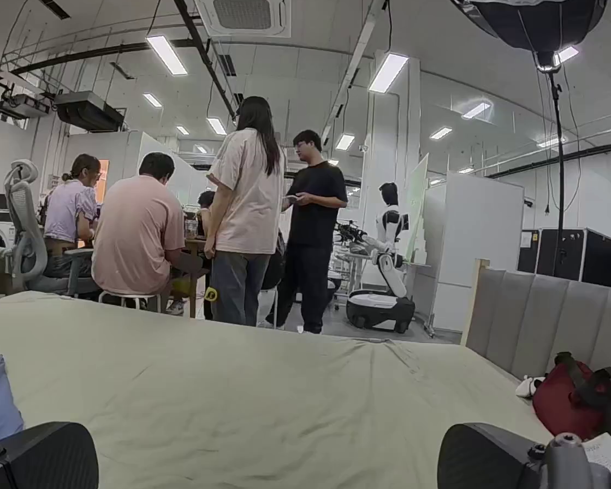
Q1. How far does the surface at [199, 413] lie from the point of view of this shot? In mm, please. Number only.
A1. 500

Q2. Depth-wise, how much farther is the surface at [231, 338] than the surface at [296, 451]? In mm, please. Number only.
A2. 525

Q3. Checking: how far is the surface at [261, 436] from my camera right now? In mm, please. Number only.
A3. 468

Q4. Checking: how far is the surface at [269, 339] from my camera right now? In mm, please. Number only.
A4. 1004

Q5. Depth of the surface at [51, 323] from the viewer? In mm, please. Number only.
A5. 762

